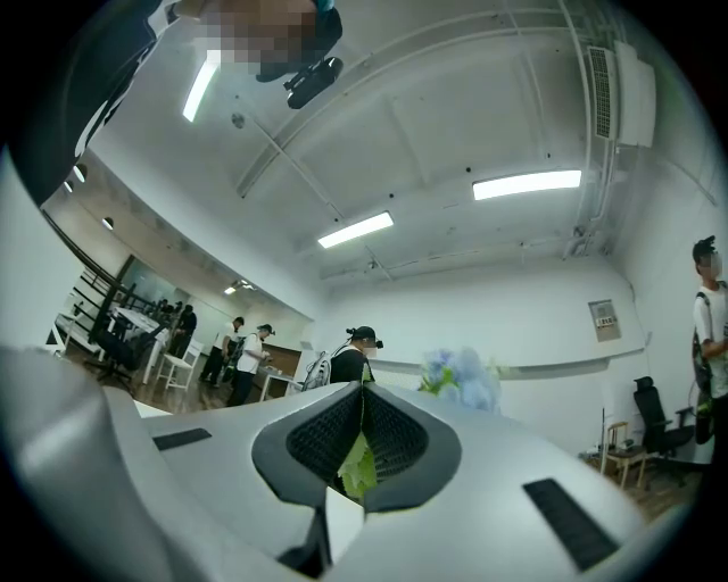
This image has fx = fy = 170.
What's the camera's distance to the spot at <471, 322>?
2.20 metres
quick q: the spot at <449, 283> under 4 metres from the cam? True or false?
true
How much is the distance from the spot at <464, 306> to the spot at <511, 296>?
0.70 metres
Which one is farther, camera-wise: the spot at <281, 340> or the spot at <511, 296>?
the spot at <281, 340>
what is distance of the spot at <331, 331> to the camera
3.59 metres
depth from camera for the spot at <222, 193>
2.22 metres
How far does the camera sit from the spot at <464, 306>?
2.36 metres
